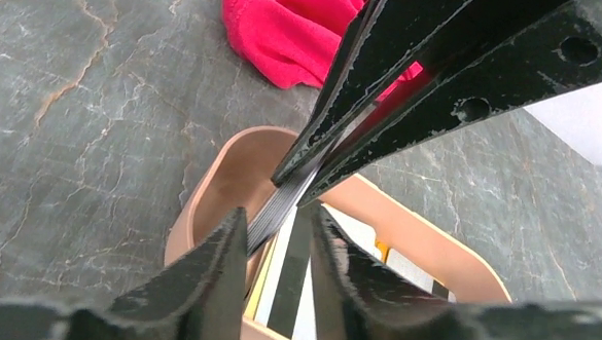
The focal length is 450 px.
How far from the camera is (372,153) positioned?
15.1 centimetres

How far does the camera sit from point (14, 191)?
0.183m

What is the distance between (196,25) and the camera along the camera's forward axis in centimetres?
29.3

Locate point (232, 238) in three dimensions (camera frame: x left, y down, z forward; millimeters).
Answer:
(17, 17, 110)

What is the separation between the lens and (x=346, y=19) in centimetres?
30.3

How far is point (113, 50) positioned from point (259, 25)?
94 millimetres

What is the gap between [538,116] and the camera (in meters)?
0.552

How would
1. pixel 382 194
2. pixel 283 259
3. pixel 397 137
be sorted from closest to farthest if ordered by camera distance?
pixel 397 137
pixel 283 259
pixel 382 194

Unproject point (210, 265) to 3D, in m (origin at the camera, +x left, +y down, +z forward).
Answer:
(0.019, 0.020, 0.092)

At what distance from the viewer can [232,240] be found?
0.109 meters

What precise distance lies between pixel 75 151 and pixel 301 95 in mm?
159

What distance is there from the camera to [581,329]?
1.30 inches

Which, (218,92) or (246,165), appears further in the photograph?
(218,92)

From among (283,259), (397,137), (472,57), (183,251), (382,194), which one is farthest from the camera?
(382,194)

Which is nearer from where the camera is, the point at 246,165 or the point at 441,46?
the point at 441,46

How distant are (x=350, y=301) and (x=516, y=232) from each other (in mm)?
351

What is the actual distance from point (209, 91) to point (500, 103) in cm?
18.7

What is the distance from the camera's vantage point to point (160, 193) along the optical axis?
0.722 ft

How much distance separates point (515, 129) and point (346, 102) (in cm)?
39.2

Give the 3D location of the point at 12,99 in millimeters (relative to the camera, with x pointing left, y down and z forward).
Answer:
(136, -33, 202)

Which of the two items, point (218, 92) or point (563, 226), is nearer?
point (218, 92)

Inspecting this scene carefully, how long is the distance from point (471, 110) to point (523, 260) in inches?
11.03

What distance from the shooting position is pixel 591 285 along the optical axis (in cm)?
40.1
